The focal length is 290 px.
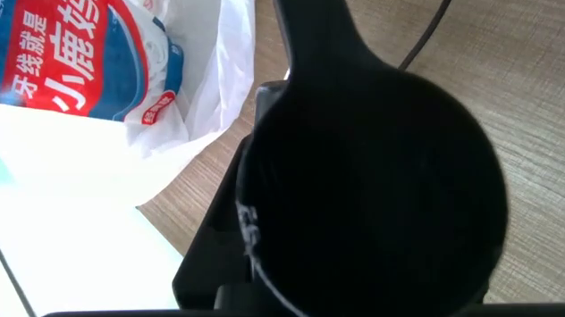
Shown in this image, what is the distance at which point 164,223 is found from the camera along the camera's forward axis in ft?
0.94

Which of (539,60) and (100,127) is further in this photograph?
(100,127)

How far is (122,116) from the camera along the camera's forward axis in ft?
0.88

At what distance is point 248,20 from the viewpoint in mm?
220

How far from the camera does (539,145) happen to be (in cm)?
17.3

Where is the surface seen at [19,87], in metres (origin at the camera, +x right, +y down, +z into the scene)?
(-0.178, -0.048, 0.196)

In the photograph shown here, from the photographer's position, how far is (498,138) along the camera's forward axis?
182 millimetres

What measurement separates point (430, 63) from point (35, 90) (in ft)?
0.92

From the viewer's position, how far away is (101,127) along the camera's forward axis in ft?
0.87

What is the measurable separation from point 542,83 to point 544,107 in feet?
0.05

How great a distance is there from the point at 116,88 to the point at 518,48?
0.30m

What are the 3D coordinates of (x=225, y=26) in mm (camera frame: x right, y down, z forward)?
(-45, -105, 231)

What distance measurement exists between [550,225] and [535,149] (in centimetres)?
4.4

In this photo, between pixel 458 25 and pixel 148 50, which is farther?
pixel 148 50

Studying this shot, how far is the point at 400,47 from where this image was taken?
0.21 m

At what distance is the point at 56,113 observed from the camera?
0.23m

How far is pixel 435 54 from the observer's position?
0.669 ft

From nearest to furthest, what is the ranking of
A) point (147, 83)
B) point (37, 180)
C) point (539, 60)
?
point (539, 60) < point (37, 180) < point (147, 83)

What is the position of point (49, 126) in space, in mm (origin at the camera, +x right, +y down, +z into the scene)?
(-187, -26, 233)

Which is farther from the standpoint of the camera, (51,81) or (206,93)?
(206,93)

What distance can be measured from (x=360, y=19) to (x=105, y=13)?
212mm

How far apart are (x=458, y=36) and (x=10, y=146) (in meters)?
0.33

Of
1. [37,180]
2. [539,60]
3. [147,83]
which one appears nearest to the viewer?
[539,60]
